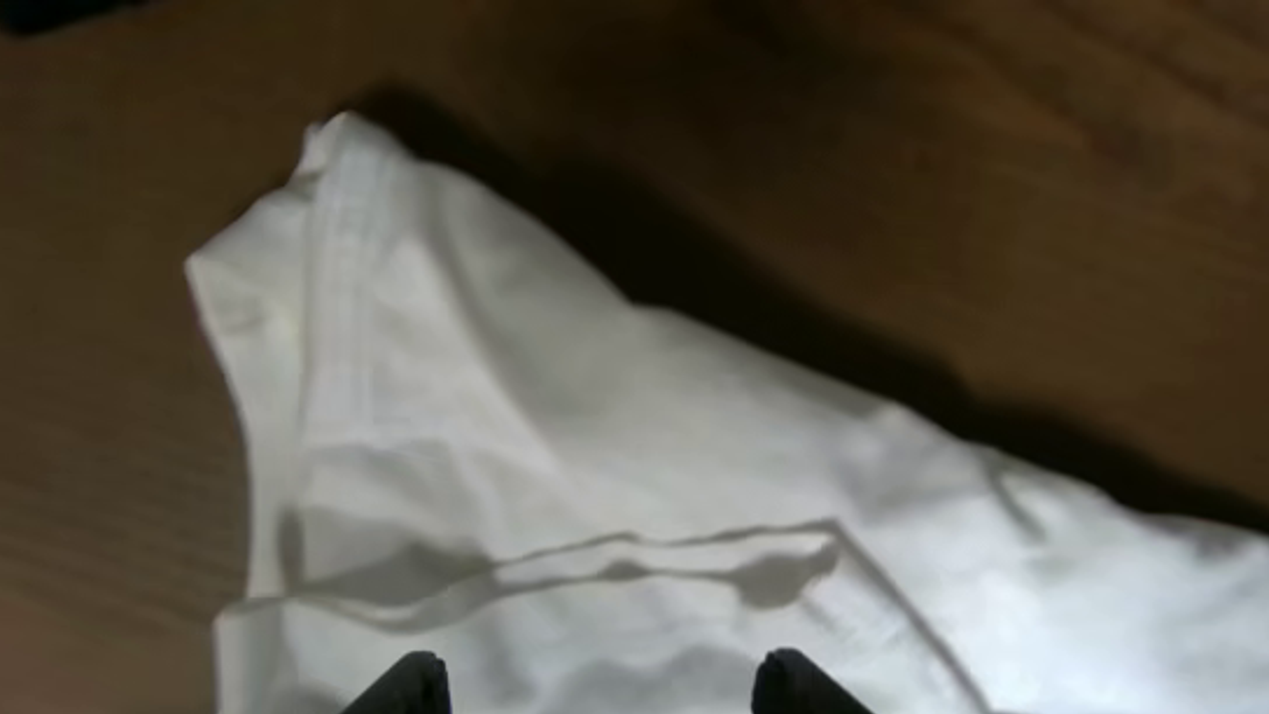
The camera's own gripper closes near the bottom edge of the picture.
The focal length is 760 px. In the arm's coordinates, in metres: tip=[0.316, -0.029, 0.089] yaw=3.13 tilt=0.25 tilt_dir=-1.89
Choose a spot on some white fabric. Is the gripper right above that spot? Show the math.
White fabric: pixel (584, 502)
Going straight down, the gripper lands at: (573, 488)
Gap right in the image ≈ 0.003 m
Gap up in the image ≈ -0.004 m
Image right, in the arm's axes = (cos(yaw), sin(yaw)) = (cos(3.13), sin(3.13)) = (-1.000, 0.012)
Image up, in the arm's axes = (-sin(yaw), cos(yaw)) = (-0.012, -1.000)
Move = gap right × image right + gap up × image up = 0.003 × (-1.000, 0.012) + (-0.004) × (-0.012, -1.000) = (-0.003, 0.004) m
New position = tip + move = (0.316, -0.029) + (-0.003, 0.004) = (0.313, -0.025) m
Distance to move = √((-0.003)² + 0.004²) = 0.005 m
Lined up (within 0.02 m)? 0.005 < 0.02, so yes
